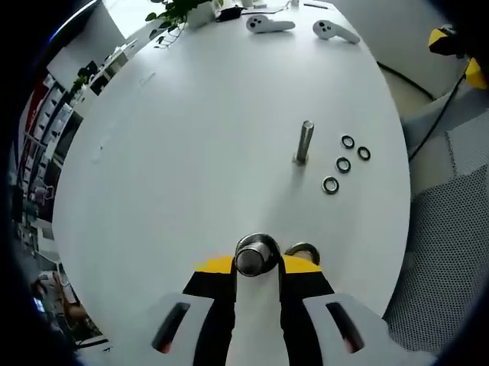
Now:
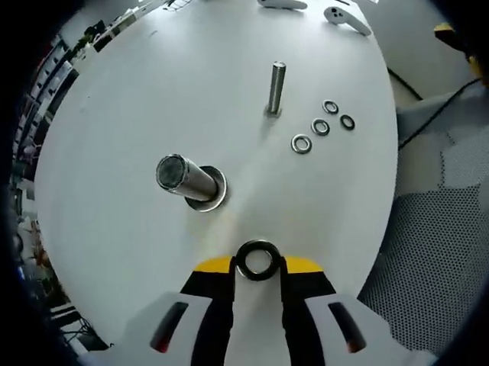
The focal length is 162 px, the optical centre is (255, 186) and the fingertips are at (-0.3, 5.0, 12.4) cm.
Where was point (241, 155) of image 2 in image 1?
[281, 206]
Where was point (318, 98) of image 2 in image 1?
[335, 136]
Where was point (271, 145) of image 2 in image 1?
[305, 191]
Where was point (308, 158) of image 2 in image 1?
[338, 197]
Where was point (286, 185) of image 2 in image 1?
[324, 225]
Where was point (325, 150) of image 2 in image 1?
[351, 186]
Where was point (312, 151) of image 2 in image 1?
[340, 189]
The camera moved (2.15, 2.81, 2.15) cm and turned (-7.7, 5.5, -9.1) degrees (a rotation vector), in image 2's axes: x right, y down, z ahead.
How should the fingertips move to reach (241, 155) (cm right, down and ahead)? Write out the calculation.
In image 1: (281, 206)
Lens distortion: small
With the camera's turn undone = (281, 206) rotated by (7.7, -5.5, 9.1) degrees = (263, 187)
Parallax in y = 187 - 155 = 32 px
Pixels from centre = 187 - 186 = 1 px
Depth = (focal length * move down - pixels from centre * move ahead) / parallax = (162 * 2.81 - 1 * 2.15) / 32 = (455.22 - 2.15) / 32 = 453.07 / 32 = 14.2 cm
Right of the camera = (x - centre x) * depth / focal length = (241 - 255) * 14.2 / 162 = -1.2 cm
Down from the camera = (y - centre y) * depth / focal length = (155 - 186) * 14.2 / 162 = -2.7 cm
Offset = (right, down, depth) - fingertips = (-1.2, -2.7, 14.2) - (-0.3, 5.0, 12.4) = (-0.9, -7.7, 1.8) cm
Between the fingers? no
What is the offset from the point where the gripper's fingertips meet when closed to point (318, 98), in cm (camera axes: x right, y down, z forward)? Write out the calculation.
In image 1: (335, 136)
Lens distortion: too large to triangulate
Depth by eye ≈ 15.3 cm
Right of the camera ≈ 7.1 cm
Down from the camera ≈ -9.9 cm
Offset = (right, down, depth) - fingertips = (7.1, -9.9, 15.3) - (-0.3, 5.0, 12.4) = (7.4, -14.9, 2.9) cm
Between the fingers? no
